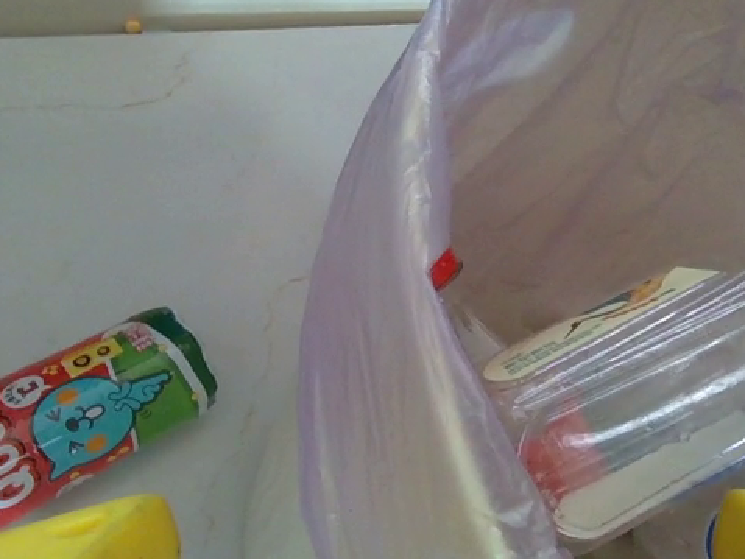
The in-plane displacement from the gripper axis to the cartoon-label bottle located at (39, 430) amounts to 173 millimetres left and 94 millimetres down.
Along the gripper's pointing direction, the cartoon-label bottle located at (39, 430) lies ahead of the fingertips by 141 millimetres.
